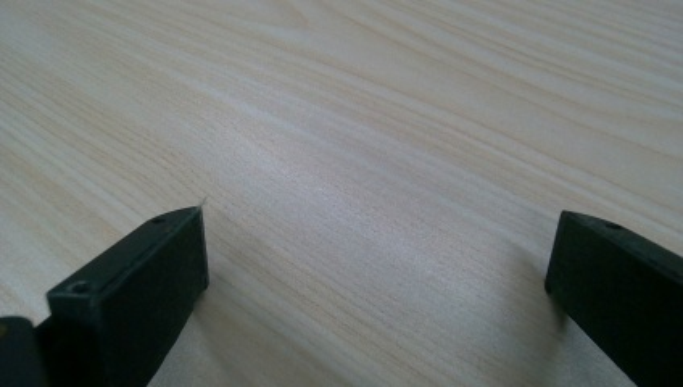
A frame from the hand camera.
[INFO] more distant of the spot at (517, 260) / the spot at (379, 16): The spot at (379, 16)
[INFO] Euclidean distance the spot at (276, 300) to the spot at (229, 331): 1.4 centimeters
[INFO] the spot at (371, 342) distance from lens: 9.0 centimeters
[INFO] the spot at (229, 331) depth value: 9.1 centimeters
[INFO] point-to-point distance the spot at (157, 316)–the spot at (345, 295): 4.7 centimeters
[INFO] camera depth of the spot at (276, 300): 9.4 centimeters
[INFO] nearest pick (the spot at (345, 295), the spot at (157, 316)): The spot at (157, 316)
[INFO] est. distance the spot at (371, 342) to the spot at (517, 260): 4.8 centimeters
